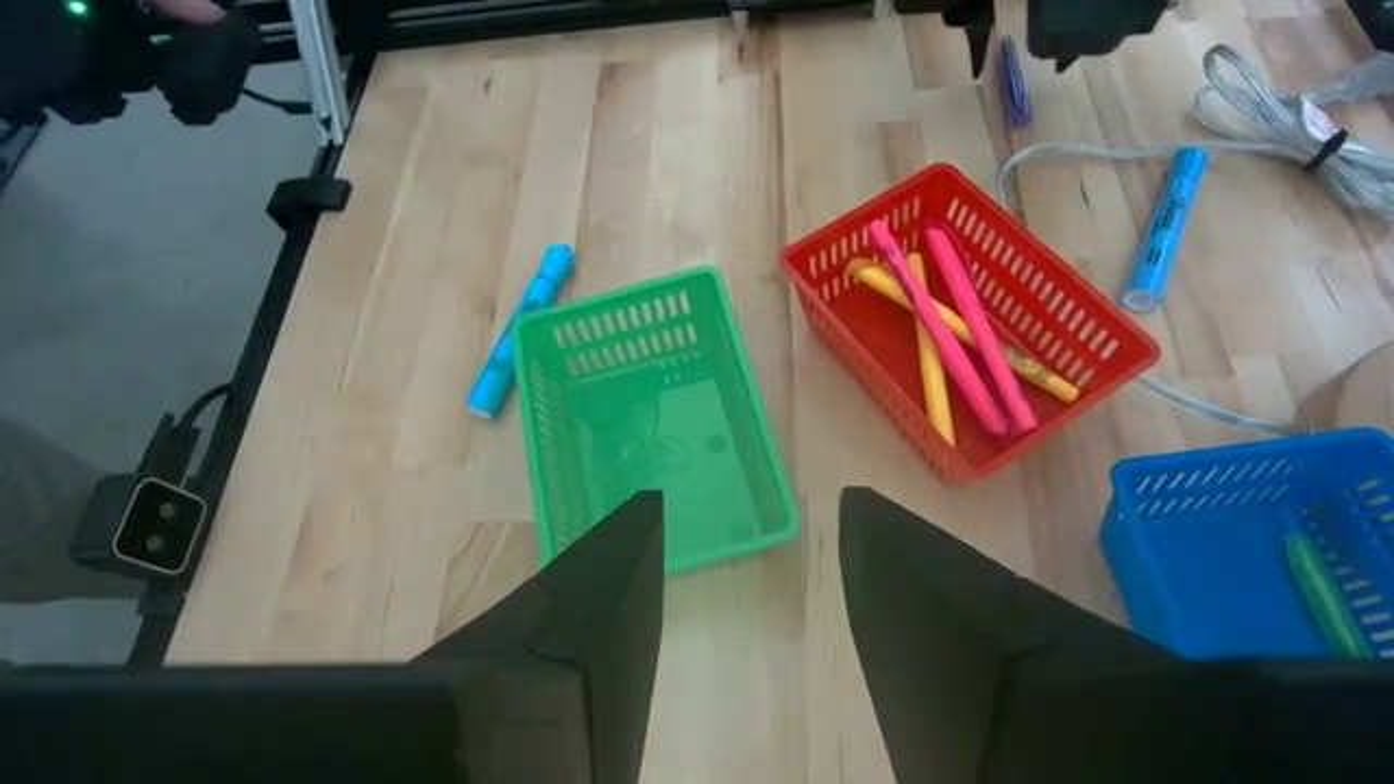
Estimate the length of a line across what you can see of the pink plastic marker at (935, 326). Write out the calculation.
Actual span ~ 13.0 cm
Opposite edges: (873, 222), (1001, 435)
Span in the image = sqrt((1001 - 873)**2 + (435 - 222)**2) = 249 px
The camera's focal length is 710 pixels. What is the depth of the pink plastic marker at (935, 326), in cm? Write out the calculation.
Distance from the camera = focal length * actual span / span in the image = 710 * 13.0 / 249 = 37.1 cm
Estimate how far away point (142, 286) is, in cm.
167.8
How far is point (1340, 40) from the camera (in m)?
0.461
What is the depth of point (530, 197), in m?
0.492
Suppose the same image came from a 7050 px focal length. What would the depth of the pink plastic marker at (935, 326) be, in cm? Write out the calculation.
Distance from the camera = focal length * actual span / span in the image = 7050 * 13.0 / 249 = 368.1 cm
